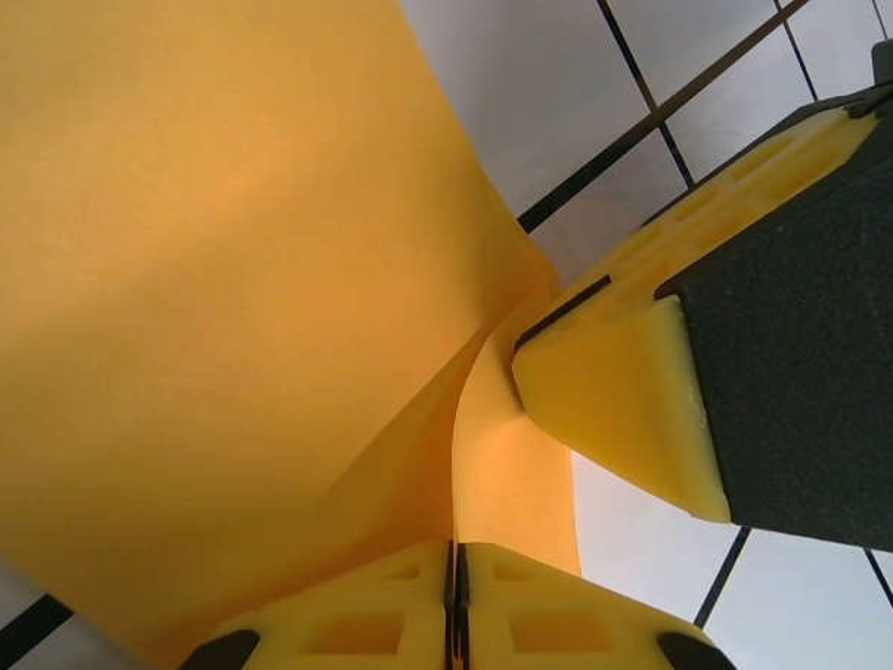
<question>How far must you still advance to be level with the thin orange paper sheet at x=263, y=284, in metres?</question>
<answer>0.014</answer>
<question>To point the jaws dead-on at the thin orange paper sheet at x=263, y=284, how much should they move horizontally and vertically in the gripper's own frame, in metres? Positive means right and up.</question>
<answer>[-0.029, 0.043]</answer>
